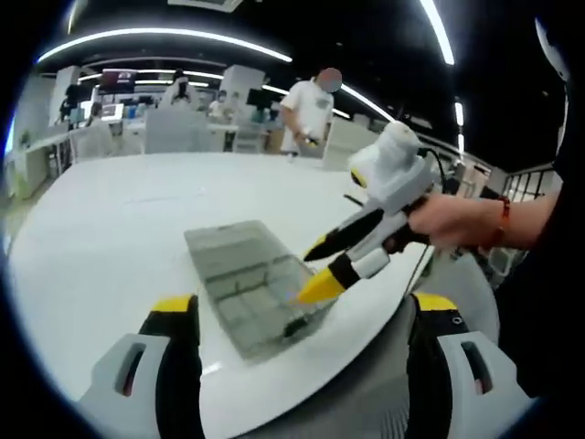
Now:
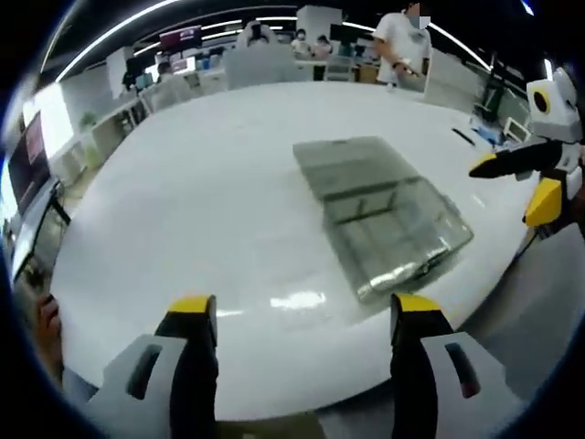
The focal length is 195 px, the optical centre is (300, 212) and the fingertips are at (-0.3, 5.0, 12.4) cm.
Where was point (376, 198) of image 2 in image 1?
[250, 277]
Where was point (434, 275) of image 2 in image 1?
[308, 332]
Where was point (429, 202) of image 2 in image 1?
[298, 275]
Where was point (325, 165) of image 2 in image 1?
[211, 248]
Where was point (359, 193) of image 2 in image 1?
[234, 274]
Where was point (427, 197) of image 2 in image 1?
[295, 271]
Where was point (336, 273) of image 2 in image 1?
[221, 337]
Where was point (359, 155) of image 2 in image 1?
[239, 239]
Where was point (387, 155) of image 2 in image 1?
[262, 238]
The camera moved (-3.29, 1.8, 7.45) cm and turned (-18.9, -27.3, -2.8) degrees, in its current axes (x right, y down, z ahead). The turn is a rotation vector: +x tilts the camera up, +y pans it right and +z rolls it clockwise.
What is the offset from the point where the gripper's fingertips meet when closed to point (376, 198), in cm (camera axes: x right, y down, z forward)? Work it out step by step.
In image 1: (250, 277)
Lens distortion: too large to triangulate
Depth by eye ≈ 23.4 cm
Right of the camera ≈ 9.5 cm
Down from the camera ≈ -1.7 cm
Offset = (right, down, depth) - fingertips = (9.5, -1.7, 23.4) - (-0.3, 5.0, 12.4) = (9.8, -6.7, 11.0) cm
Between the fingers? no
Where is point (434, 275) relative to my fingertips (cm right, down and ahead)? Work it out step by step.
In image 1: (308, 332)
Lens distortion: too large to triangulate
Depth by eye ≈ 18.4 cm
Right of the camera ≈ 16.1 cm
Down from the camera ≈ 7.6 cm
Offset = (right, down, depth) - fingertips = (16.1, 7.6, 18.4) - (-0.3, 5.0, 12.4) = (16.4, 2.6, 6.0) cm
Between the fingers? no
